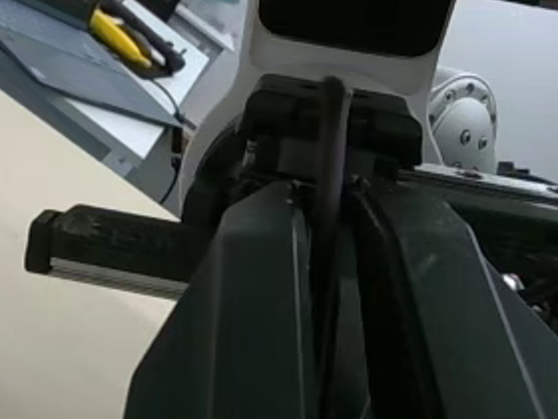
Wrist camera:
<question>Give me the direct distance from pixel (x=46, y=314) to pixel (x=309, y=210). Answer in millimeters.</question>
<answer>About 340 mm.</answer>
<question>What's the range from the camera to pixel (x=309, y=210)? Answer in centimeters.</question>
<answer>About 9.6 cm.</answer>
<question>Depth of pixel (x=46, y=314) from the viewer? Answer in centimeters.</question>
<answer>About 40.8 cm.</answer>
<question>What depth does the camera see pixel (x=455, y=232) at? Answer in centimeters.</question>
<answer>About 8.0 cm.</answer>
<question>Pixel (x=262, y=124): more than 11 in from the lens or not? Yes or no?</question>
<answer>No.</answer>
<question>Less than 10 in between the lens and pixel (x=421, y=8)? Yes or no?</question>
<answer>Yes.</answer>
